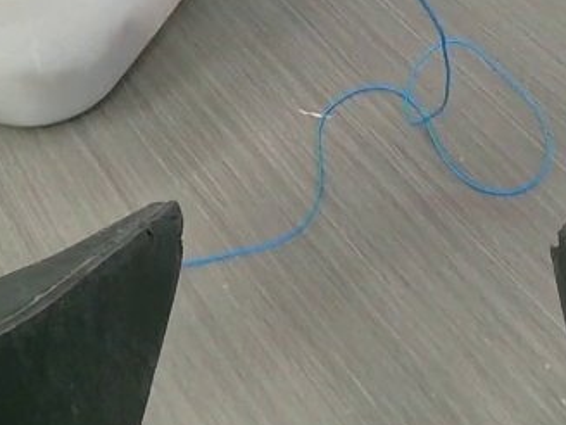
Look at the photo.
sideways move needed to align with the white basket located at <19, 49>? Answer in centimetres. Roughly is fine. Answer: left: 21cm
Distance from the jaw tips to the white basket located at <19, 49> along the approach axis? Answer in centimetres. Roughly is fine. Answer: about 22cm
